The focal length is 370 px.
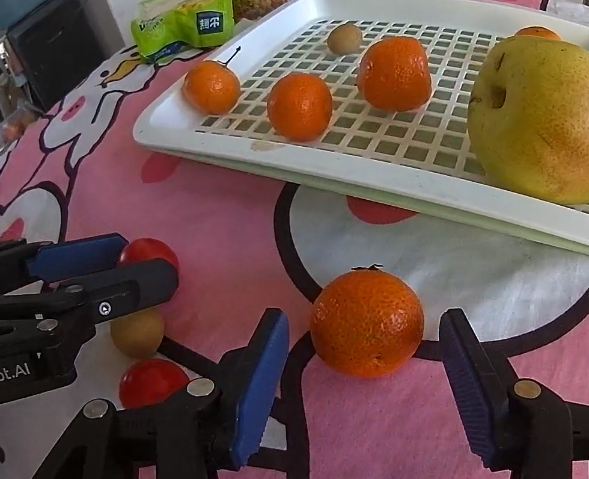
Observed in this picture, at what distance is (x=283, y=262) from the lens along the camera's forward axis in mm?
171

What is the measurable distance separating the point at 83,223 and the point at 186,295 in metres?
0.115

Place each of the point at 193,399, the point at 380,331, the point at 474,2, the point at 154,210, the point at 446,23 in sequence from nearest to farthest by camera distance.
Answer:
the point at 193,399 < the point at 380,331 < the point at 154,210 < the point at 474,2 < the point at 446,23

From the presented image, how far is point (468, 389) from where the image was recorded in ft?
0.266

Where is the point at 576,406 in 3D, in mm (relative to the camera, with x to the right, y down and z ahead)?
(62, 40, 60)

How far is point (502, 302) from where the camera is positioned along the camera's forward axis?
132 mm

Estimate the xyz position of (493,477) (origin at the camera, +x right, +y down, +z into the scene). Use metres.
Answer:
(0.064, 0.085, 0.095)

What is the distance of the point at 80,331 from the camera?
0.108 m

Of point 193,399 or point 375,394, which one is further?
point 375,394

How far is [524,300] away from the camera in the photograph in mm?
129

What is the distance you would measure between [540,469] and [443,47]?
28.6cm

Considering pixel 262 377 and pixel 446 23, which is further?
pixel 446 23

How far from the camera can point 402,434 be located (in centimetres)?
11.4

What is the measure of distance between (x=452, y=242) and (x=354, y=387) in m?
0.078

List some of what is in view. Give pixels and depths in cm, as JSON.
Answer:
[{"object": "loose tangerine", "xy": [366, 322], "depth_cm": 11.3}]

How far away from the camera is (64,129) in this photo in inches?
12.87

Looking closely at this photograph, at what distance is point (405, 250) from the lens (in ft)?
0.522

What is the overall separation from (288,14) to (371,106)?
16.7cm
